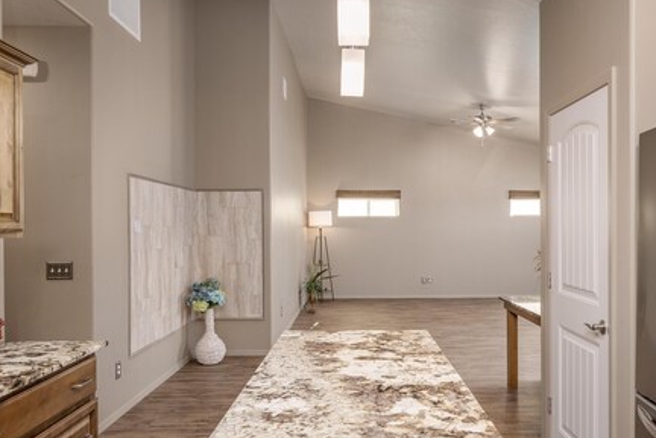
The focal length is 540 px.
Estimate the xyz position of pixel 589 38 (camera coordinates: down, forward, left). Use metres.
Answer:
(-0.87, 2.59, -1.27)

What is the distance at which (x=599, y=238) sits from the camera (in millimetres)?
2472

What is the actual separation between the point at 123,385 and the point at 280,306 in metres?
2.53

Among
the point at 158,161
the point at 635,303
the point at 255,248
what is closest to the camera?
the point at 635,303

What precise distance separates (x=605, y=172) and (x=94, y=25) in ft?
10.7

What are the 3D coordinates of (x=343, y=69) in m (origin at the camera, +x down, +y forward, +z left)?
(-0.59, 2.16, -0.07)

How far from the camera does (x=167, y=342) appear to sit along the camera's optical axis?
198 inches

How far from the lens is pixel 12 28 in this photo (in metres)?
3.68

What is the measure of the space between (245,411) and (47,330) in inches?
106

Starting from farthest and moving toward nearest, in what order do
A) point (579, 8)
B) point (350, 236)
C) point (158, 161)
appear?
1. point (350, 236)
2. point (158, 161)
3. point (579, 8)

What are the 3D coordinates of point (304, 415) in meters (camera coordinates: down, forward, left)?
(0.52, 1.41, 0.06)

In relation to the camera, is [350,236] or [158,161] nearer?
[158,161]

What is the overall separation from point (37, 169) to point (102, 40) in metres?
0.98

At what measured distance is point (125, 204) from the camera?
4139 mm

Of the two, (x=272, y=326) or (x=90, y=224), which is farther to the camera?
(x=272, y=326)

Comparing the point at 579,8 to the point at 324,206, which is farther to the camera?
the point at 324,206

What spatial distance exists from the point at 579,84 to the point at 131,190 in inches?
126

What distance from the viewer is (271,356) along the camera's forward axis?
203 cm

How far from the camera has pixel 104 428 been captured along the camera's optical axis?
3.73 meters

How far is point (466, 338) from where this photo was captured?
6619mm

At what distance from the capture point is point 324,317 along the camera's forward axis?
327 inches

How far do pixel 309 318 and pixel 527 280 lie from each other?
184 inches

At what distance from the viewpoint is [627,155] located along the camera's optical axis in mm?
2207
